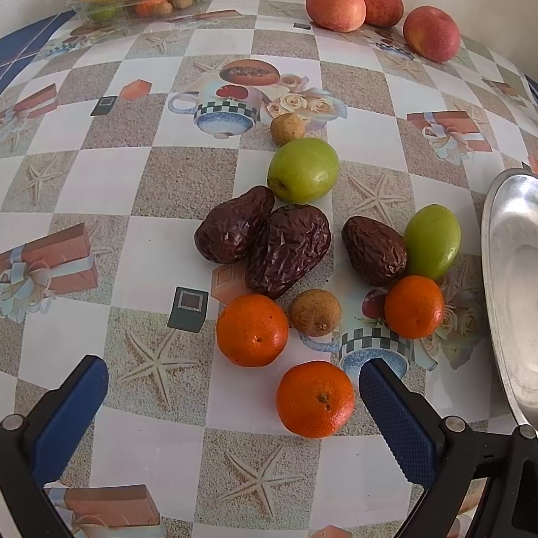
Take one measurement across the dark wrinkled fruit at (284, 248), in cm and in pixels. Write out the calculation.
Physical size: about 3.3 cm
Opposite edges: (259, 235), (315, 265)
Size in the image = sqrt((315 - 259)^2 + (265 - 235)^2) = 64 px
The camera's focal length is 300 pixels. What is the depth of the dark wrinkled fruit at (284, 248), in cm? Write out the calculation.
Depth = focal length * physical size / size in the image = 300 * 3.3 / 64 = 15.5 cm
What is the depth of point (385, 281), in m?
0.15
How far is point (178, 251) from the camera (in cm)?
17.9
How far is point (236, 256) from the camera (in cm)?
15.5
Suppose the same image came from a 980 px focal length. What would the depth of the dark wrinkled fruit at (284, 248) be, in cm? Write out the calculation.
Depth = focal length * physical size / size in the image = 980 * 3.3 / 64 = 50.5 cm
